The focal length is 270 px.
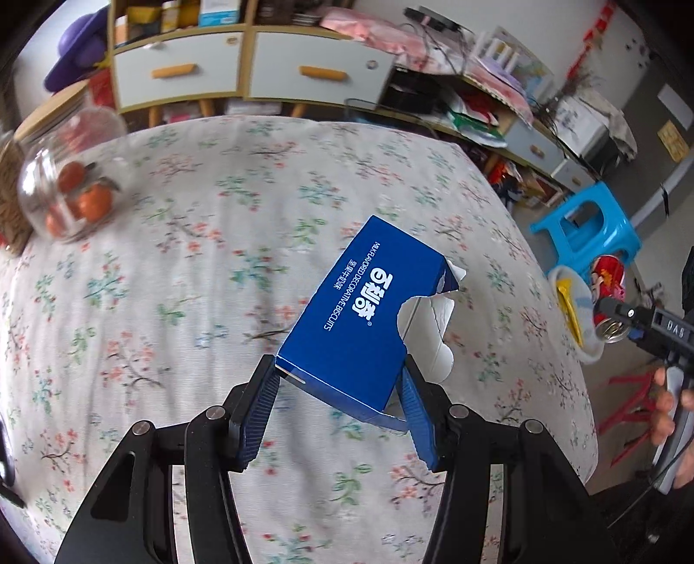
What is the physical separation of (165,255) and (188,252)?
20mm

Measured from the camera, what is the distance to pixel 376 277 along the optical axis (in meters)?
0.121

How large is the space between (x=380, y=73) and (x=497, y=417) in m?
0.788

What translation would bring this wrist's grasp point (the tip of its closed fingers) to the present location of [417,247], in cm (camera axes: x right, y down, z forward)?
(4.1, -5.7, 0.3)

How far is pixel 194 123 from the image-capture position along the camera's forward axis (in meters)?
0.250

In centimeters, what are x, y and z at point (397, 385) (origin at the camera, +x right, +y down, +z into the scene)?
(2.4, 4.0, 10.4)

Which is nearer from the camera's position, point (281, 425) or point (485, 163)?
point (281, 425)

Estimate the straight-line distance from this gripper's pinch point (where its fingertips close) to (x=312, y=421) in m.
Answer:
0.054

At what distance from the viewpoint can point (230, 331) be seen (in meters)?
0.163

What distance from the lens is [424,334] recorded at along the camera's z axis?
115 millimetres

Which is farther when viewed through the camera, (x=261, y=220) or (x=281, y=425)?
(x=261, y=220)

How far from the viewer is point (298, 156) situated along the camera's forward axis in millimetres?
263

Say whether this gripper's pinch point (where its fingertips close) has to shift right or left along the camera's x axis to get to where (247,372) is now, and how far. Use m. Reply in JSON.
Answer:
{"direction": "left", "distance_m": 0.057}

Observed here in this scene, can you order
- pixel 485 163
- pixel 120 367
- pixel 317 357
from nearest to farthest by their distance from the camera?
pixel 317 357 < pixel 120 367 < pixel 485 163

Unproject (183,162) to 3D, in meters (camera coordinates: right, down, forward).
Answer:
(-0.163, -0.135, 0.219)

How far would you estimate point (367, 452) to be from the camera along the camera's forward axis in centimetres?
15.0

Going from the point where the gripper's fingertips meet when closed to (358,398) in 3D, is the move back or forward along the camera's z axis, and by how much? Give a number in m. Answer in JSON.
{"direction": "back", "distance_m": 0.037}

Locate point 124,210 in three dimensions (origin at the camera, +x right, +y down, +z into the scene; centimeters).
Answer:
(-19.9, -7.4, 17.7)

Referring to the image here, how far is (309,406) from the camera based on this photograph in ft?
0.510

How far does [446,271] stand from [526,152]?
1.186 metres

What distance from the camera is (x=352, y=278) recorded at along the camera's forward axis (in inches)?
4.68

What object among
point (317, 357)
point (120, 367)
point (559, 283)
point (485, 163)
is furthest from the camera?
point (485, 163)

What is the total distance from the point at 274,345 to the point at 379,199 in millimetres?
182

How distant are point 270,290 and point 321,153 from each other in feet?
0.602

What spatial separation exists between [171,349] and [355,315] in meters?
0.125

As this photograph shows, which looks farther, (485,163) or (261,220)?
(485,163)

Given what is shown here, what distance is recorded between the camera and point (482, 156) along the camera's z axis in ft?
2.931
